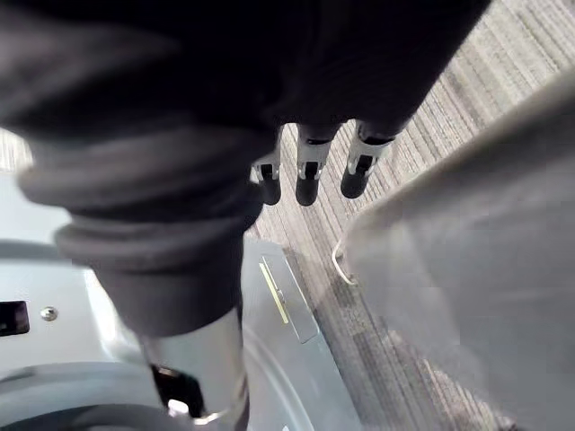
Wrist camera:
How far back from the lens is the surface at (x=251, y=345)?
a: 321 mm
b: 550 mm
c: 1611 mm
d: 941 mm
Answer: a
At what distance from the camera does the surface at (x=185, y=400) appear?
a: 18 mm
b: 75 mm
c: 37 mm
d: 9 mm
Answer: b
As seen in the photo, which lies farther from the camera: the surface at (x=448, y=208) or the surface at (x=331, y=114)?
a: the surface at (x=331, y=114)
b: the surface at (x=448, y=208)
Answer: b
Tell me the distance between the surface at (x=210, y=391) and the surface at (x=448, y=208).
a: 204 mm
b: 125 mm
c: 77 mm
d: 47 mm
Answer: b
What distance is the surface at (x=341, y=309) from the camera at?
a: 481 mm
b: 3151 mm
c: 900 mm
d: 1684 mm
Answer: a
